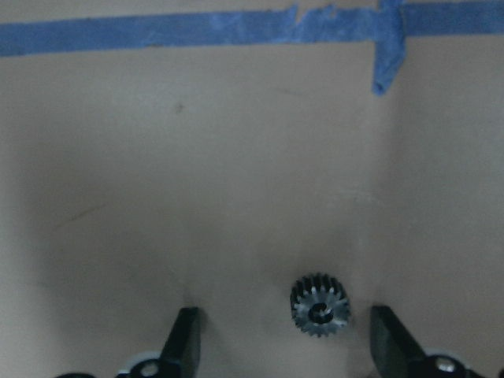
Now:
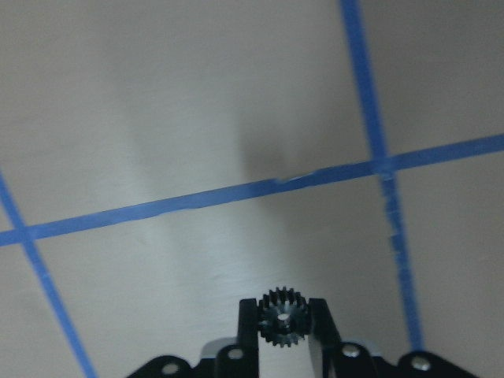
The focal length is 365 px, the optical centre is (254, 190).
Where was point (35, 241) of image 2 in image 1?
out of view
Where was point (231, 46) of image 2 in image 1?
out of view
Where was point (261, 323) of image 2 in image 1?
on the gripper
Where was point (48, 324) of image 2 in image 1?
out of view
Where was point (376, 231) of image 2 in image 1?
out of view
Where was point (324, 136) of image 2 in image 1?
out of view
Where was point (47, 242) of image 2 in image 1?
out of view
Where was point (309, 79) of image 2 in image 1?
out of view
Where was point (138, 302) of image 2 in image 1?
out of view
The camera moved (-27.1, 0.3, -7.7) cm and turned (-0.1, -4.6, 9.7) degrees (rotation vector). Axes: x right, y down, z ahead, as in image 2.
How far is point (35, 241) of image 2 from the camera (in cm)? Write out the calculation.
Same point in image 1: out of view, so can't triangulate
Estimated depth ≈ 24.7 cm
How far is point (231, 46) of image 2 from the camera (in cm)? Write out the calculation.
Same point in image 1: out of view, so can't triangulate
Estimated depth ≈ 20.4 cm
